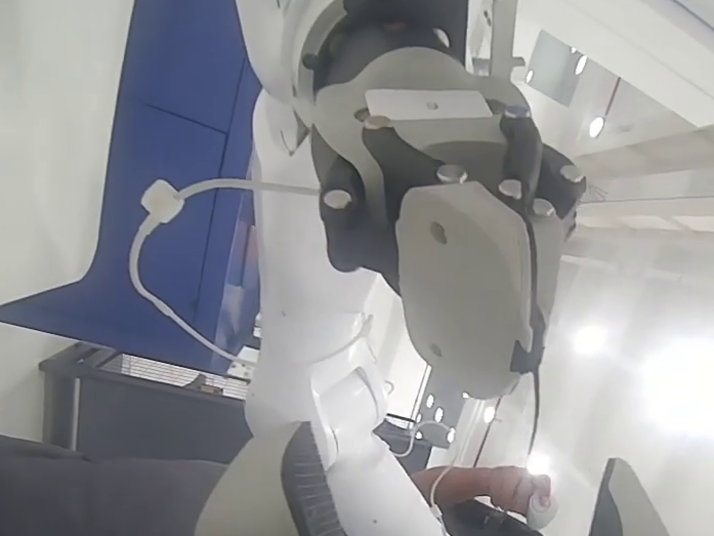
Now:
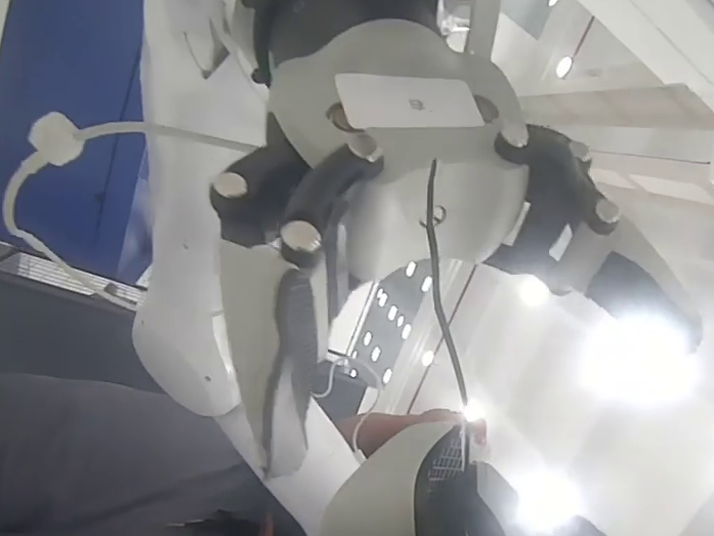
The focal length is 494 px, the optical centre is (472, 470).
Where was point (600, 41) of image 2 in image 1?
[629, 99]
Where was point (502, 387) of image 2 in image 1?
[565, 433]
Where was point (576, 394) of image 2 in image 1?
[641, 435]
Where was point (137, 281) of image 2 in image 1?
[228, 368]
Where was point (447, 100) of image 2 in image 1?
moved
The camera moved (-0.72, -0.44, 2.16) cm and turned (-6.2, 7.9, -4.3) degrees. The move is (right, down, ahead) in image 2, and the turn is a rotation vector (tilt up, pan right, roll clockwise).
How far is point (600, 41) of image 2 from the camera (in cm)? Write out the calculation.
In image 1: (629, 99)
Lens distortion: too large to triangulate
Depth ≈ 563.8 cm
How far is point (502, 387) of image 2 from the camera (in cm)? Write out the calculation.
In image 1: (565, 433)
Lens distortion: small
Corrected for the turn = (565, 433) rotated by (6.2, -7.9, 4.3) degrees = (501, 384)
Shift in y = 384 − 387 = -3 px, too small to triangulate
Depth ≈ 693.4 cm
